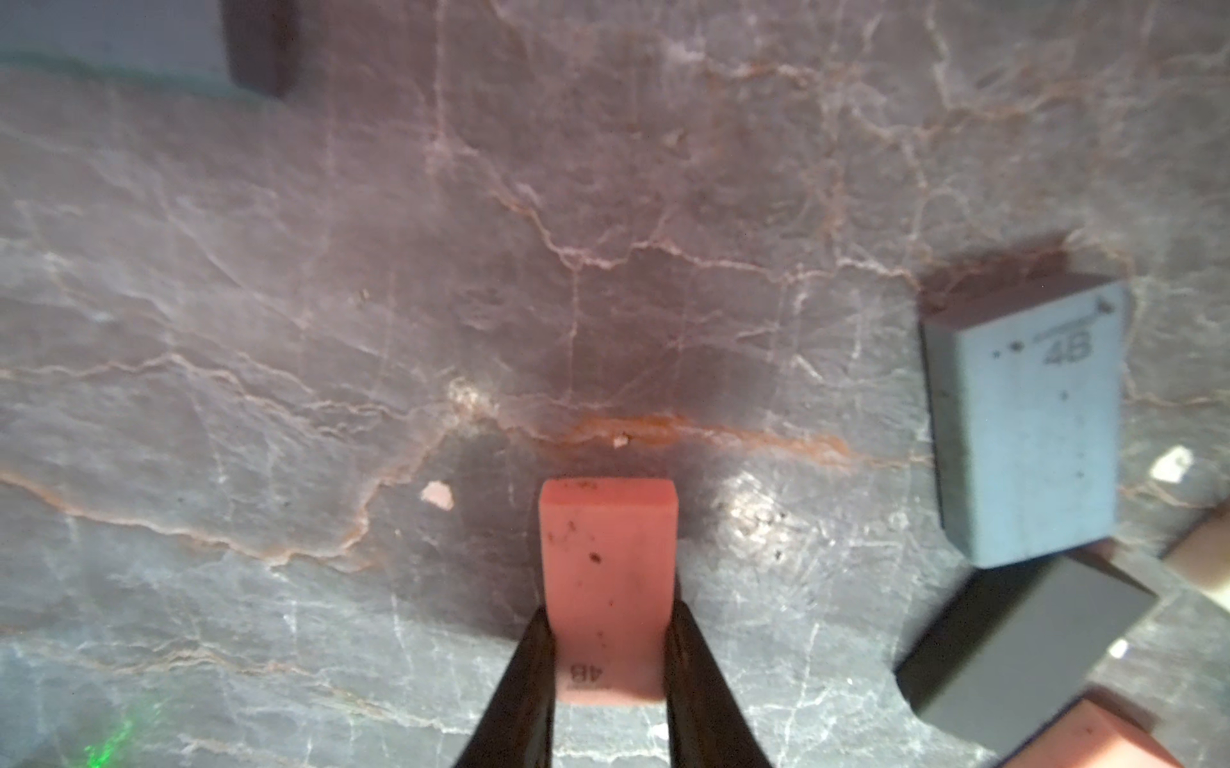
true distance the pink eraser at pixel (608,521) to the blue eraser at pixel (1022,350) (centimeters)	7
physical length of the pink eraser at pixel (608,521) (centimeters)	4
